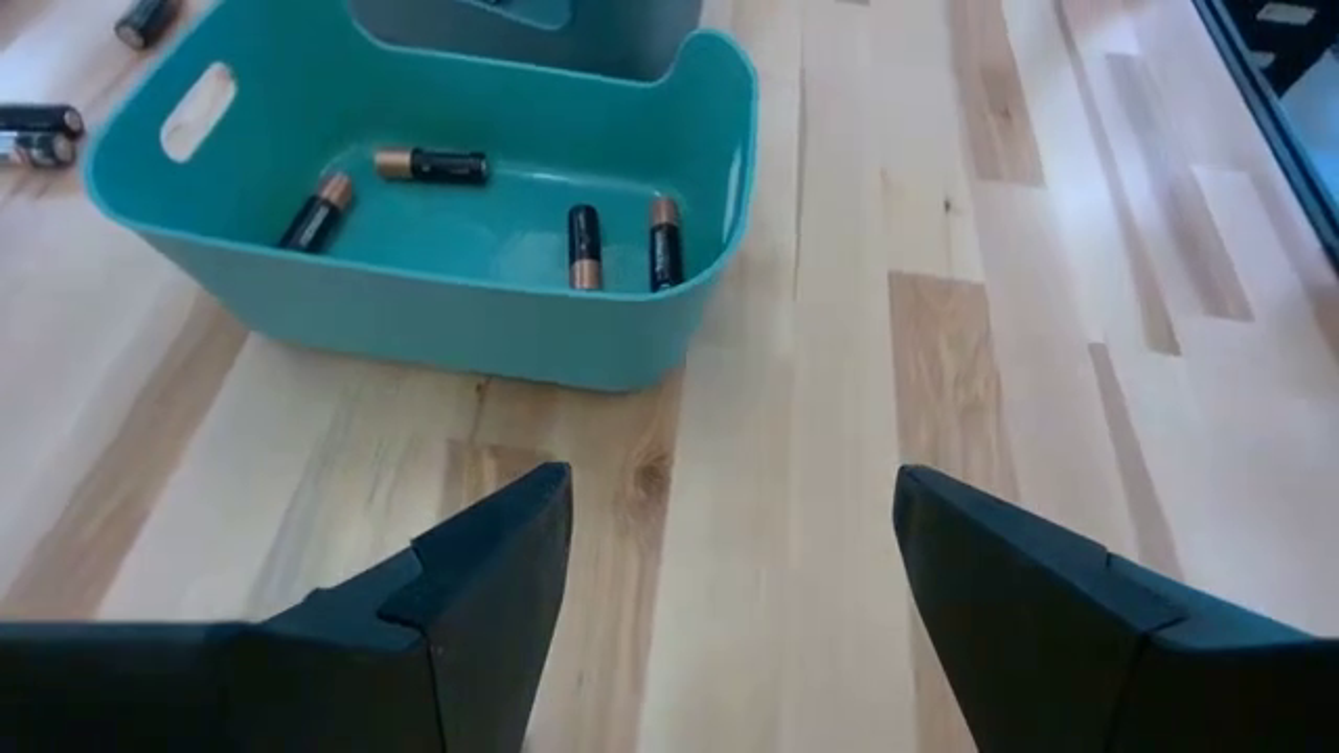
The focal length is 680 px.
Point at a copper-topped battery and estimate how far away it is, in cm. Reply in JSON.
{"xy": [425, 166], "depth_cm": 30.5}
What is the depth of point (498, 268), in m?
0.290
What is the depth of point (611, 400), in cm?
26.5
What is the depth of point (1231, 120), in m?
0.399
